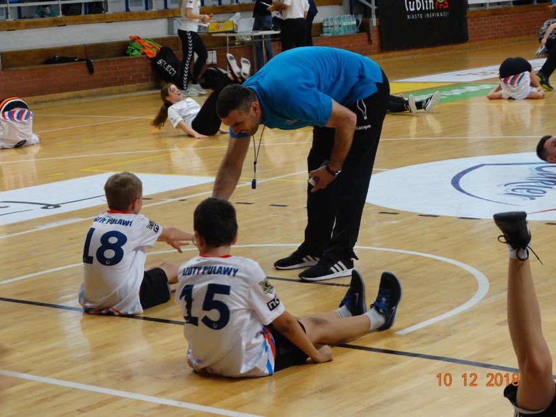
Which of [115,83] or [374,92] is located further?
[115,83]

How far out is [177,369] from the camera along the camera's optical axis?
12.8ft

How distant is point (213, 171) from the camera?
360 inches

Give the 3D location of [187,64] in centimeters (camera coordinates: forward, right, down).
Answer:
(1673, -169, -270)

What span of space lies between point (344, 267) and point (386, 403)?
75.1 inches

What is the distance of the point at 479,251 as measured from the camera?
5531 mm

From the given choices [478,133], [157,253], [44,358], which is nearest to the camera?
[44,358]

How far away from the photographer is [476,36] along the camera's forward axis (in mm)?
24453

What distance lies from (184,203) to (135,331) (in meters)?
3.23

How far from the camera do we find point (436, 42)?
2342 cm

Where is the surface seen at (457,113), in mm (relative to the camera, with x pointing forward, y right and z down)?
(12094, 2426, -1290)

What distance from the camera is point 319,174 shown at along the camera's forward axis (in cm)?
488

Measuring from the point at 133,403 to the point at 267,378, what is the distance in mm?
565

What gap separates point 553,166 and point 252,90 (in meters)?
4.34

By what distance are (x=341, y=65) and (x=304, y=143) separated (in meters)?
5.64

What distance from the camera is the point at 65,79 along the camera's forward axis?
16984mm

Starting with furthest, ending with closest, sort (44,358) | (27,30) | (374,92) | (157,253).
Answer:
(27,30) → (157,253) → (374,92) → (44,358)

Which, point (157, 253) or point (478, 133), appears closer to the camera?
point (157, 253)

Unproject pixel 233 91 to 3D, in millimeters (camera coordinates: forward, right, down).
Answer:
(4379, -216, -573)

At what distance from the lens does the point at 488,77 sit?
16266 millimetres

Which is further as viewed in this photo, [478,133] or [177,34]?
[177,34]

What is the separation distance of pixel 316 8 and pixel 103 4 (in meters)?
4.68

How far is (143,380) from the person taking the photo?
3803 mm
